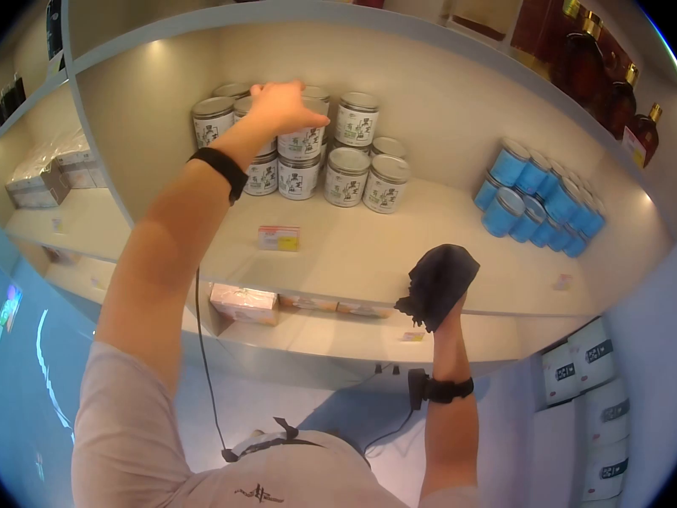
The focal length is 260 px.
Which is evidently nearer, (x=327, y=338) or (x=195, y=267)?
(x=195, y=267)

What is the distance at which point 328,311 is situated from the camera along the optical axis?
2.521 ft

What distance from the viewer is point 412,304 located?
388mm

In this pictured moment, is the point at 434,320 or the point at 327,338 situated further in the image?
the point at 327,338

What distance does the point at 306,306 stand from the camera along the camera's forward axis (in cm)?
75.5

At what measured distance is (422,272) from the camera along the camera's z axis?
388 mm

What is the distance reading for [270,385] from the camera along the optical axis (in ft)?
3.93

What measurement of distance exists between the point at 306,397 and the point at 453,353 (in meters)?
1.20

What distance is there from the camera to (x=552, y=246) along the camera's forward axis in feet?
1.83

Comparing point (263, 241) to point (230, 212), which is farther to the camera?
point (230, 212)

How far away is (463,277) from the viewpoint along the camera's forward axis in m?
0.34

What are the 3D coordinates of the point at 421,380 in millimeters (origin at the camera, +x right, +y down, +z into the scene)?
(138, 206, 377)

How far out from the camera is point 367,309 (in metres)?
0.75

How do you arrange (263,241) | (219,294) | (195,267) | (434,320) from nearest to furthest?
(195,267), (434,320), (263,241), (219,294)

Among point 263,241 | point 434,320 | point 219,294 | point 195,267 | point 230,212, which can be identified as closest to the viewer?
point 195,267

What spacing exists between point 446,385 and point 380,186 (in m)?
0.37

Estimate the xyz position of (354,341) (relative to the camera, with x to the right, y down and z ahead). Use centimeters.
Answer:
(4.8, 26.4, 75.5)

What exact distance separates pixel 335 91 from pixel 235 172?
34.3cm

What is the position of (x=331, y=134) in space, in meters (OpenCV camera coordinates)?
(-0.015, -0.263, 0.530)

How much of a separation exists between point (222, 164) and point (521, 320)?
1.06m

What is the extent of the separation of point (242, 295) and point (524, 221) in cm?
73.5

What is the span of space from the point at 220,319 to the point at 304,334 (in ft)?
0.84

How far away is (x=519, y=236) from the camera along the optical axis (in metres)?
0.56
